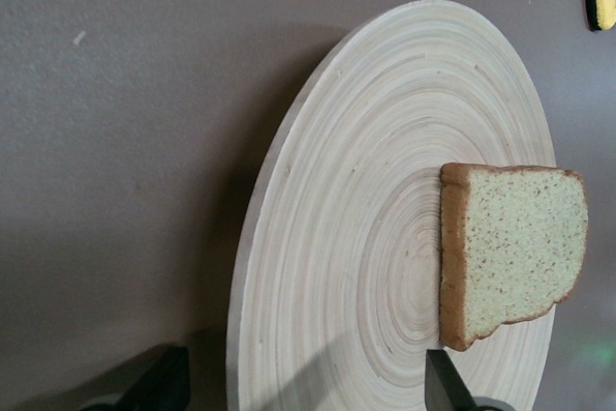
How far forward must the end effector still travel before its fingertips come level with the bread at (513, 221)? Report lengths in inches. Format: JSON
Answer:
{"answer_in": 4.1}
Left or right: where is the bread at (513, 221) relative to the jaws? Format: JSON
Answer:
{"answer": "right"}
